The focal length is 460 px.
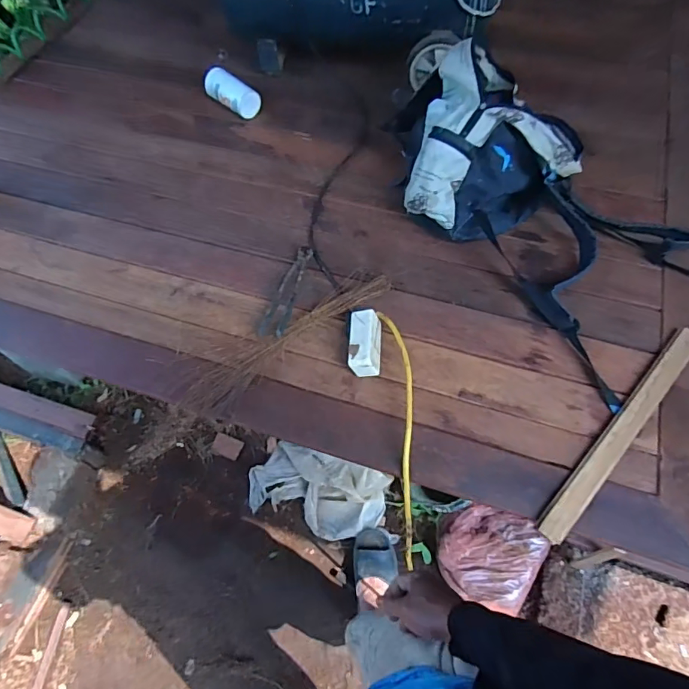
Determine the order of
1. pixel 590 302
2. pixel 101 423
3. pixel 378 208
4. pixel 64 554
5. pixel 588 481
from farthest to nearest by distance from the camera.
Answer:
pixel 101 423, pixel 64 554, pixel 378 208, pixel 590 302, pixel 588 481

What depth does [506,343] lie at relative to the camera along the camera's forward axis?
0.81 metres

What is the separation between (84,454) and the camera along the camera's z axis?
1.28 m

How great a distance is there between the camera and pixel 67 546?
4.082ft

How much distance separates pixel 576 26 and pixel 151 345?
125.1 centimetres

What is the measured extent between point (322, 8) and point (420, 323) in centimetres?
70.6

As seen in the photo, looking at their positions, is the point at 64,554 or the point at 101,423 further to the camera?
the point at 101,423

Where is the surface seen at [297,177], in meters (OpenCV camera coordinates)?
(-0.102, -0.362, 1.005)

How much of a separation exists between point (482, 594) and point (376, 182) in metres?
1.01

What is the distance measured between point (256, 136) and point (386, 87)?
0.33 metres

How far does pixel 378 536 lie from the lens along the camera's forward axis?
1235mm

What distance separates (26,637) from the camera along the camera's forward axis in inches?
45.32

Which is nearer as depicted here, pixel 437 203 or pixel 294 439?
pixel 294 439

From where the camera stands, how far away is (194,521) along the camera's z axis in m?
1.32

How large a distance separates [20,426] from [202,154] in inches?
36.16

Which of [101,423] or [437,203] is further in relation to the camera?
[101,423]

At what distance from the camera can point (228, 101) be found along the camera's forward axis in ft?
3.46

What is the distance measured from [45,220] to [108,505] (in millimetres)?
804

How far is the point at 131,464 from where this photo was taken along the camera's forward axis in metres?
1.38

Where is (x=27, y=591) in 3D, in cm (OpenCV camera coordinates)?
(-80.0, 62.5, 116.7)

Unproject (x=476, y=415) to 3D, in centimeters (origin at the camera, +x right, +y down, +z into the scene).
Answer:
(21.5, 11.7, 75.4)

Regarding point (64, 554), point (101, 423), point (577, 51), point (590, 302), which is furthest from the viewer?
point (101, 423)

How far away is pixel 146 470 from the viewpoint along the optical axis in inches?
54.46
